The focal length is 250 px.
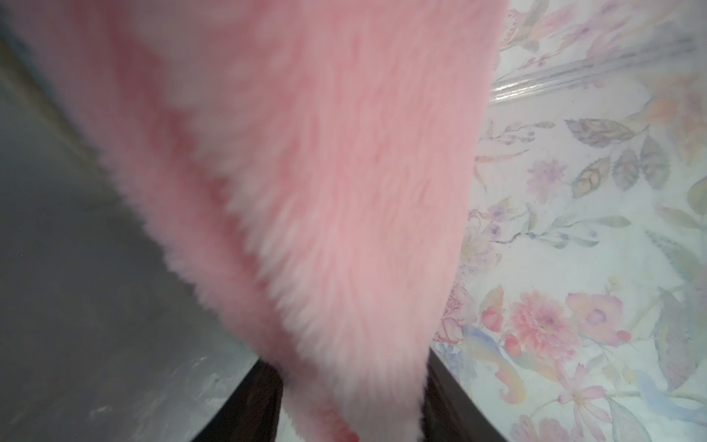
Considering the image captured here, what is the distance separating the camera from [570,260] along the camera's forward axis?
49.0cm

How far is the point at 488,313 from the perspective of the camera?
0.505 meters

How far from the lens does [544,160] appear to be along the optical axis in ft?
1.786

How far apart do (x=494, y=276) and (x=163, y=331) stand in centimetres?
56.6

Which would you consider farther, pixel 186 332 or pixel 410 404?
pixel 186 332

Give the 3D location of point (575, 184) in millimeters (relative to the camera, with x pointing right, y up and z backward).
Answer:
(471, 61, -518)

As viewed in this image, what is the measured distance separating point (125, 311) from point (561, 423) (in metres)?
0.653

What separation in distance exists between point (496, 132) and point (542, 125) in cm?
9.3

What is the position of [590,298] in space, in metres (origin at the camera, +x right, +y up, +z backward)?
(0.455, -0.146, -0.468)

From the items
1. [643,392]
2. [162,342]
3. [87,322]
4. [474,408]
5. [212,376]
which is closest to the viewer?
[474,408]

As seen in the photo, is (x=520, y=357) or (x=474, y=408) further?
(x=520, y=357)

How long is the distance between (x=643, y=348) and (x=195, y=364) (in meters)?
0.683

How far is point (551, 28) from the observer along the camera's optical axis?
1.548 feet

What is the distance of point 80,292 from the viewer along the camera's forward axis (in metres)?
0.082

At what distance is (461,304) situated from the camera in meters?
0.521

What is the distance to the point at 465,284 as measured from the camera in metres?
0.528

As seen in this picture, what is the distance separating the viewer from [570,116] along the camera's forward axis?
0.551 meters

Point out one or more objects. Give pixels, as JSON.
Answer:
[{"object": "blanket", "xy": [324, 192]}]
